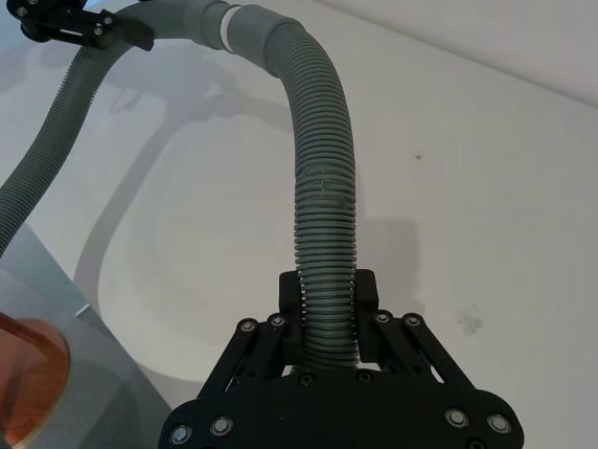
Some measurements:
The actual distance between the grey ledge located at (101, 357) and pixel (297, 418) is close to 1760 mm.
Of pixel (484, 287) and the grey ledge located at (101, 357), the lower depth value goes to pixel (484, 287).
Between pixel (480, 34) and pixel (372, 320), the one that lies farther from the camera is pixel (480, 34).
